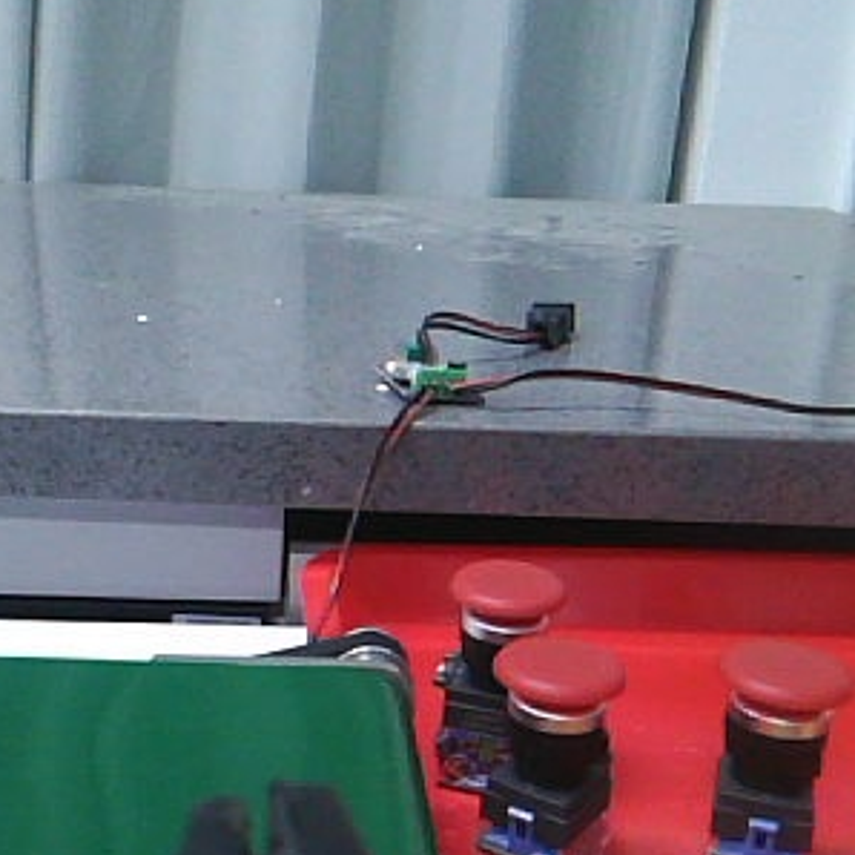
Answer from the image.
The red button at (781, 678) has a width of 4 cm.
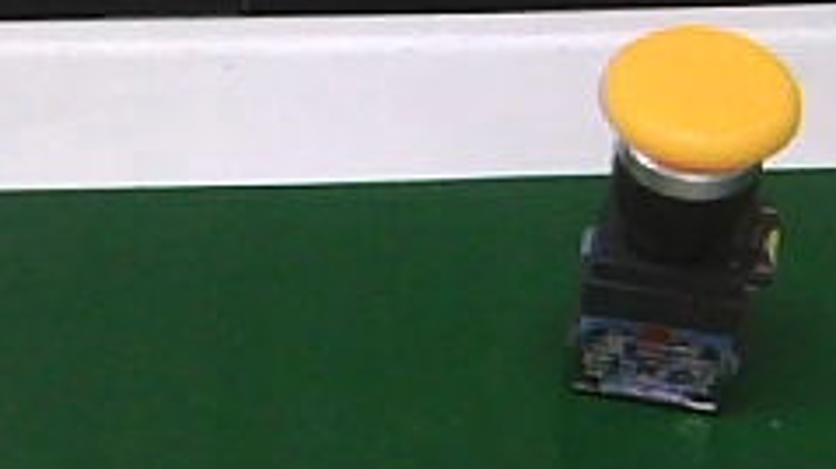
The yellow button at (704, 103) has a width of 4 cm.
